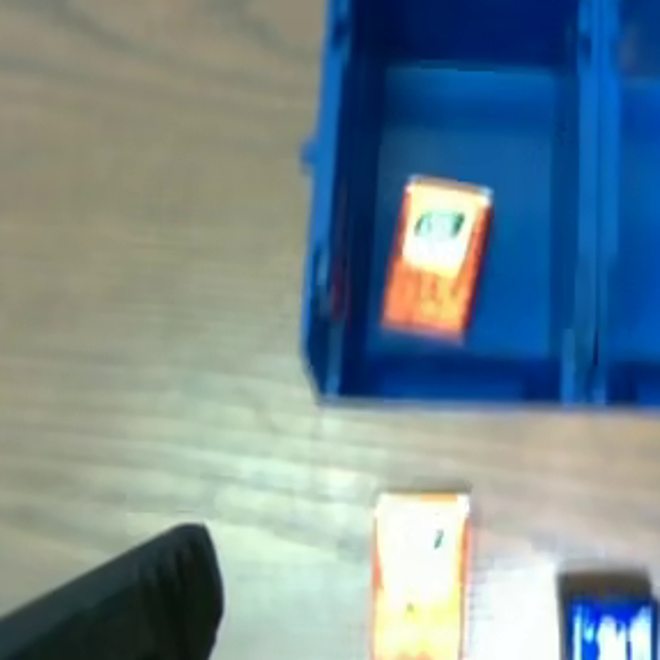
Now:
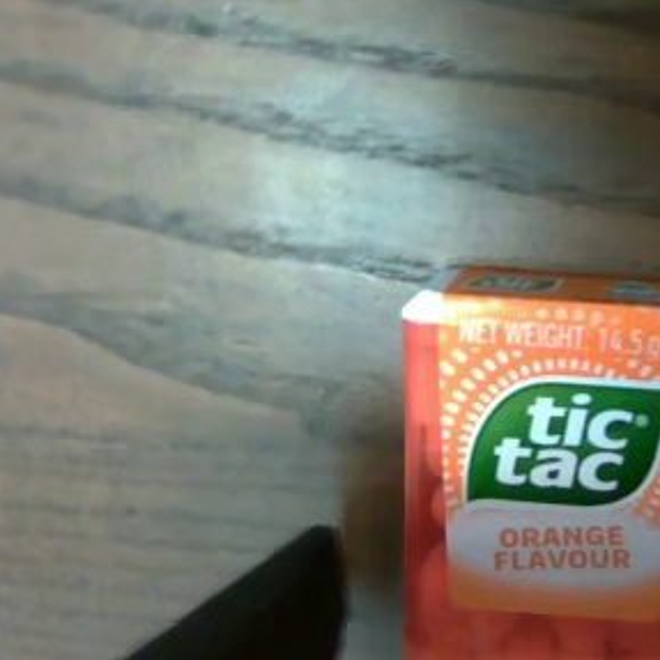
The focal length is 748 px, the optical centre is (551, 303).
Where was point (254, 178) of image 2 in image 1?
[328, 479]
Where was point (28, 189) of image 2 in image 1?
[258, 486]
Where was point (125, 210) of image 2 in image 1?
[287, 491]
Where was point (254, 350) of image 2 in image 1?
[323, 533]
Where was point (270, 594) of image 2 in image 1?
on the gripper
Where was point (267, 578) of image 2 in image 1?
on the gripper
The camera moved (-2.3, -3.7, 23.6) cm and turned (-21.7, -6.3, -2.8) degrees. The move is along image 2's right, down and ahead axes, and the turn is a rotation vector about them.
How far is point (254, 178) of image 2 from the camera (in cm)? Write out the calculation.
In image 1: (328, 479)
Lens distortion: small
Corrected for the turn = (328, 479) rotated by (21.7, 6.3, 2.8) degrees = (417, 182)
Parallax in x = 417 - 254 = 163 px
Pixels from centre = 417 - 551 = -134 px
Depth = (focal length · move right - pixels from centre · move ahead) / parallax = (748 · (-2.3) - (-134) · 23.6) / 163 = (-1720.4 - (-3162.4)) / 163 = 1442 / 163 = 8.8 cm
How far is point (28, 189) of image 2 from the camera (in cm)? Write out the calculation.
In image 1: (258, 486)
Lens distortion: small
Corrected for the turn = (258, 486) rotated by (21.7, 6.3, 2.8) degrees = (352, 185)
Parallax in x = 352 - 28 = 324 px
Pixels from centre = 352 - 551 = -199 px
Depth = (focal length · move right - pixels from centre · move ahead) / parallax = (748 · (-2.3) - (-199) · 23.6) / 324 = (-1720.4 - (-4696.4)) / 324 = 2976 / 324 = 9.2 cm
